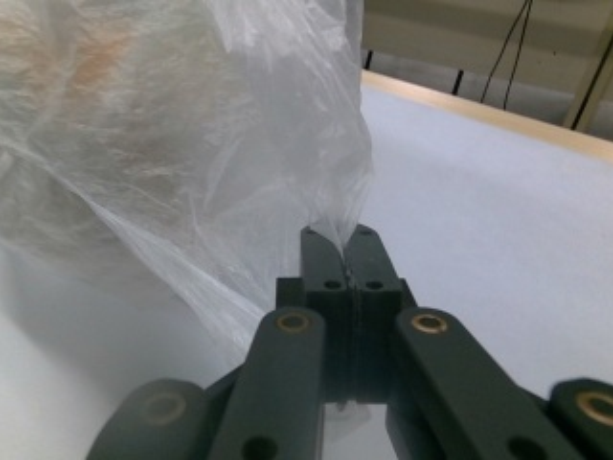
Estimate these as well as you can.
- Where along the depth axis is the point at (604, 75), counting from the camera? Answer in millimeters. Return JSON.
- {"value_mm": 1223}
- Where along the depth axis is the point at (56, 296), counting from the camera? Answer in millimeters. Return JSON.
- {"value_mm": 248}
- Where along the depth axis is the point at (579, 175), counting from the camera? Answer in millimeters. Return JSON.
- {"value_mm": 304}
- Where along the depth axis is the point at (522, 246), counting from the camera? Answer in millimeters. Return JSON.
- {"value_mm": 260}
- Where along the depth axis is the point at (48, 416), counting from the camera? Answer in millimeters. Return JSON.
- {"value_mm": 195}
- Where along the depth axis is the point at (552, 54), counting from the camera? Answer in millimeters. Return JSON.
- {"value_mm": 1270}
